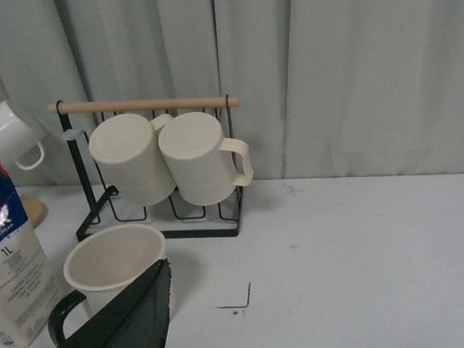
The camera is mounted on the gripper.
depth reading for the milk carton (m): 0.35
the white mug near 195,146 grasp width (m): 0.09
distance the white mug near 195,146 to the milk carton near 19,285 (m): 0.22
